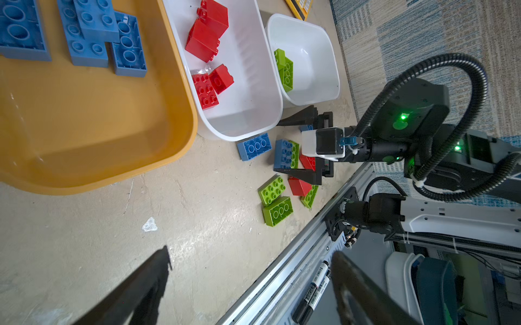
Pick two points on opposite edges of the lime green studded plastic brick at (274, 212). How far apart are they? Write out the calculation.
Real size ≈ 6.6 cm
Edge pixels: (264, 219), (291, 202)
Size in pixels = sqrt((291 - 264)^2 + (219 - 202)^2) = 32 px
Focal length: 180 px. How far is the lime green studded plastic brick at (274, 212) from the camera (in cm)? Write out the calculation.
Distance = focal length * real size / size in pixels = 180 * 6.6 / 32 = 37.1 cm
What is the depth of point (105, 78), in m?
0.218
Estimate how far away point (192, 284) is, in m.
0.262
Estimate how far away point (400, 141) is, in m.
0.265
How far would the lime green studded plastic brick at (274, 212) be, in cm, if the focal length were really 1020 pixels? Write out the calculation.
Distance = focal length * real size / size in pixels = 1020 * 6.6 / 32 = 210.4 cm
